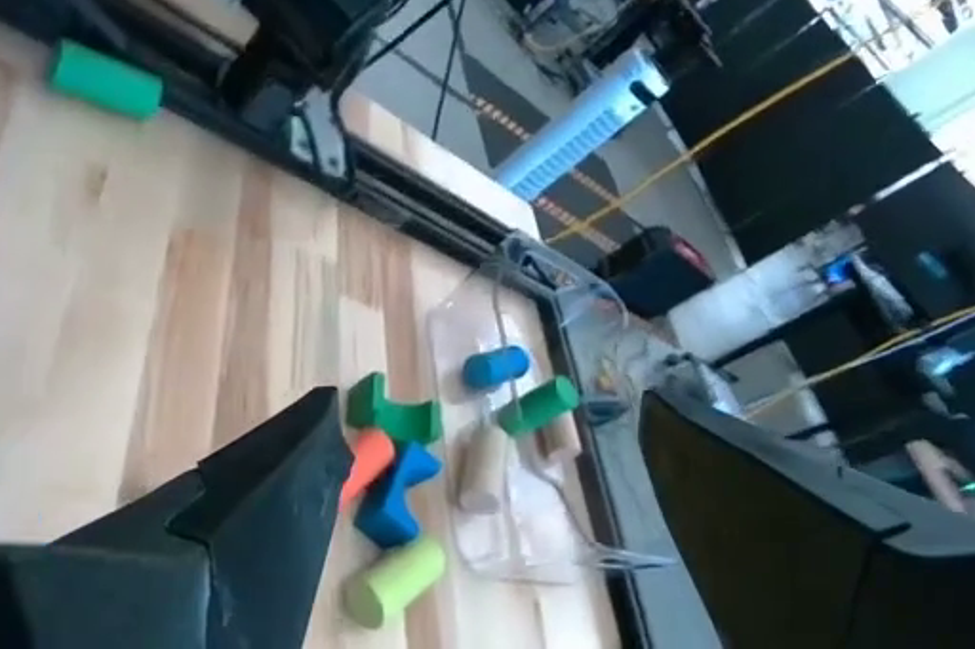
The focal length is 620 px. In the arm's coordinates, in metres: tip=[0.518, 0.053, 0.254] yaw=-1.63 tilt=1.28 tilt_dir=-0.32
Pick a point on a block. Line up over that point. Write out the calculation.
Block: at (385, 522)
Where the gripper would land: below the picture
Error right in the picture ≈ 0.135 m
Error up in the picture ≈ 0.117 m
Picture right, in the arm's axes = (cos(yaw), sin(yaw)) = (cos(-1.63), sin(-1.63)) = (-0.059, -0.998)
Picture up, in the arm's axes = (-sin(yaw), cos(yaw)) = (0.998, -0.059)
Move = error right × picture right + error up × picture up = 0.135 × (-0.059, -0.998) + 0.117 × (0.998, -0.059) = (0.109, -0.142) m
Goal = tip + move = (0.518, 0.053) + (0.109, -0.142) = (0.627, -0.089) m
Length of the move = √(0.109² + (-0.142)²) = 0.179 m
Already lined up (within 0.02 m)? 0.179 ≥ 0.02, so no
